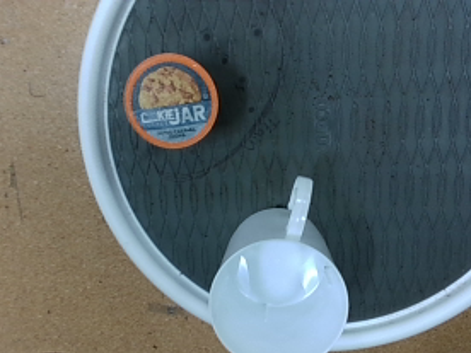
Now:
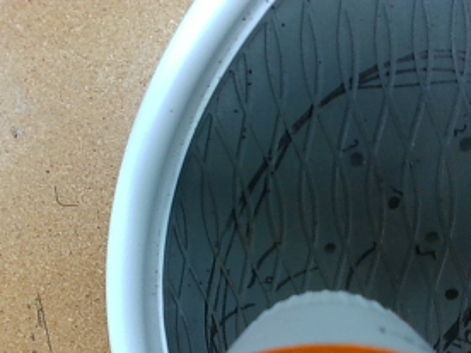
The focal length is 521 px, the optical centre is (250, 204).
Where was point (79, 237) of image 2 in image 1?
[45, 120]
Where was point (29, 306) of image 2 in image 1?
[5, 171]
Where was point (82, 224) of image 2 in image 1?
[48, 110]
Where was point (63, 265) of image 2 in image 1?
[32, 141]
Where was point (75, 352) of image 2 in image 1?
[38, 207]
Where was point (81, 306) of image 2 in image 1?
[44, 172]
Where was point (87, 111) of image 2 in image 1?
[56, 28]
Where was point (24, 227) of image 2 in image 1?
[4, 111]
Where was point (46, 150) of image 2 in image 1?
[25, 55]
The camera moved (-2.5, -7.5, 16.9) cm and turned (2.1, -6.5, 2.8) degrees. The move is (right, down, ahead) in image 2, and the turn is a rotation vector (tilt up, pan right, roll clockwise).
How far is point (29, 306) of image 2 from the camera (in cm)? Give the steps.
Match in image 1: (5, 171)
Lens distortion: small
Without the rotation = (5, 171) rotated by (-2.1, 6.5, -2.8) degrees = (73, 201)
Parallax in y = 201 - 306 = -105 px
Pixels from centre = 201 - 204 = -3 px
Depth = (focal length * move down - pixels from centre * move ahead) / parallax = (521 * (-7.5) - (-3) * 16.9) / (-105) = (-3907.5 - (-50.7)) / (-105) = -3856.8 / (-105) = 36.7 cm
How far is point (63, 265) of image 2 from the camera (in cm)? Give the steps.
Match in image 1: (32, 141)
Lens distortion: small
Without the rotation = (32, 141) rotated by (-2.1, 6.5, -2.8) degrees = (97, 171)
Parallax in y = 171 - 265 = -94 px
Pixels from centre = 171 - 204 = -33 px
Depth = (focal length * move down - pixels from centre * move ahead) / parallax = (521 * (-7.5) - (-33) * 16.9) / (-94) = (-3907.5 - (-557.7)) / (-94) = -3349.8 / (-94) = 35.6 cm
